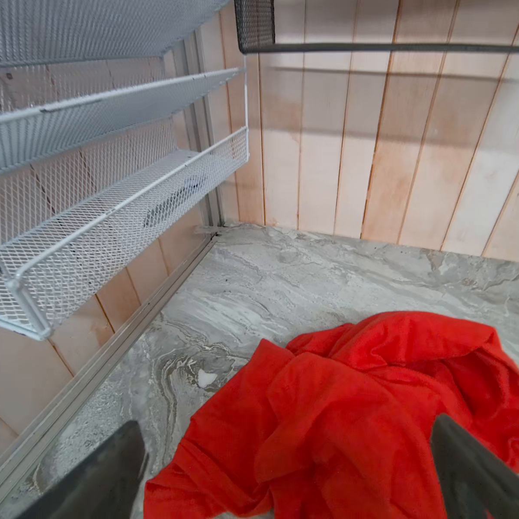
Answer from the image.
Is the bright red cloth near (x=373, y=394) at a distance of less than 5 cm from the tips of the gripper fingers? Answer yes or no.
No.
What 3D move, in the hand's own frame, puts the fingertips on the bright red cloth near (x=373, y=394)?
Right: 5.8 cm / down: 6.8 cm / forward: 7.3 cm.
